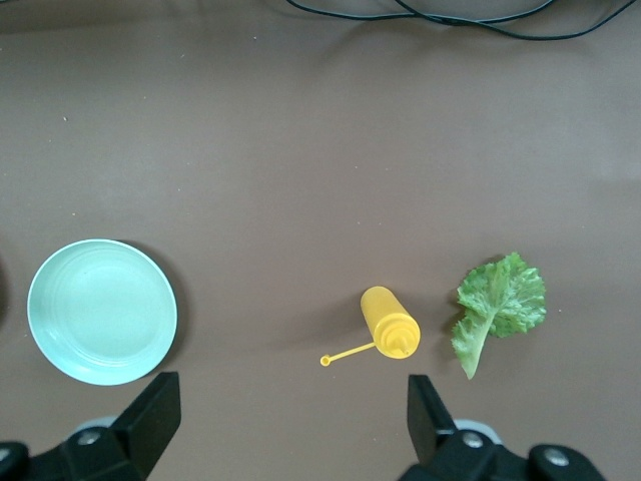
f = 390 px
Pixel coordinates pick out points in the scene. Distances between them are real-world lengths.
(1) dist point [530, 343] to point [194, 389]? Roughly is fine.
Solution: 19 in
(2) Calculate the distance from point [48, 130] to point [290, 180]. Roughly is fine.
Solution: 13 in
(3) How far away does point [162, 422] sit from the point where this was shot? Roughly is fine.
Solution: 5 in
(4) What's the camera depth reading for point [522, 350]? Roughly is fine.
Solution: 21 in
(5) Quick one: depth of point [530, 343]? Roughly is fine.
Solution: 21 in
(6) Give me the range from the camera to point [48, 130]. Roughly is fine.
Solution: 20 in
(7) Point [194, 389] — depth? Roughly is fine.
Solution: 22 in
